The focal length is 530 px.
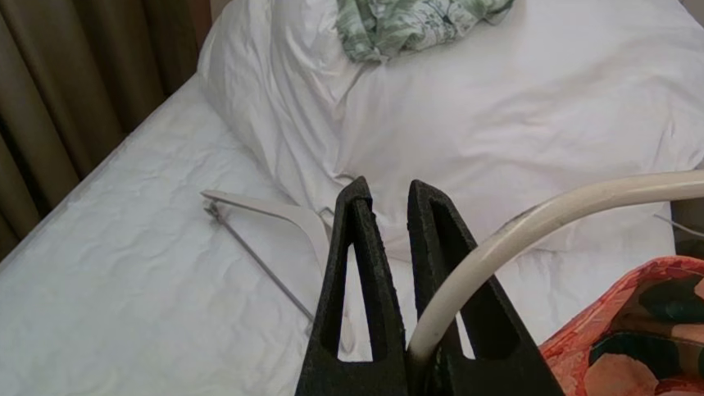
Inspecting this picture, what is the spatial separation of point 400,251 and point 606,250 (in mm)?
408

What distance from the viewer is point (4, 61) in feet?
4.637

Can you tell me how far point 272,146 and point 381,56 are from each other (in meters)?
0.308

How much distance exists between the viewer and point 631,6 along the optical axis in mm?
1023

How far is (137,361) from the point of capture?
0.827 metres

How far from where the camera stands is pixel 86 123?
5.682 ft

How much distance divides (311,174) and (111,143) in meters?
1.122

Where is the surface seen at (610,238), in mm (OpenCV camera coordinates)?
(504, 78, 1019)

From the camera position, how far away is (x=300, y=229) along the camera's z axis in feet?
3.378

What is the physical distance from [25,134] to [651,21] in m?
1.598

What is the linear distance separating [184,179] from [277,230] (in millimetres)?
251

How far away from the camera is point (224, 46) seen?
1196 mm

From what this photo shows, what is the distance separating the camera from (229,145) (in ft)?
3.933

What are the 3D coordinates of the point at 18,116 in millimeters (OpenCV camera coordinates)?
(-932, -227, 1482)

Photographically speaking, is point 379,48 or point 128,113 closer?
point 379,48

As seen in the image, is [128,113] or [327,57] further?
[128,113]

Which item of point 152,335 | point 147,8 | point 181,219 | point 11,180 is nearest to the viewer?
point 152,335

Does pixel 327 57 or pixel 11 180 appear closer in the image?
pixel 327 57

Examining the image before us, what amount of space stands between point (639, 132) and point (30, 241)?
1.124m

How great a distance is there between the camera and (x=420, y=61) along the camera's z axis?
0.890 meters

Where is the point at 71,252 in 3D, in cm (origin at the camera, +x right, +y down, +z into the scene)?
(-51.8, 10.0, 97.3)

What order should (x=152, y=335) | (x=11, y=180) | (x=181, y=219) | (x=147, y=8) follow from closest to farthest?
(x=152, y=335)
(x=181, y=219)
(x=11, y=180)
(x=147, y=8)

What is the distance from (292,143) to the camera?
1.035 meters
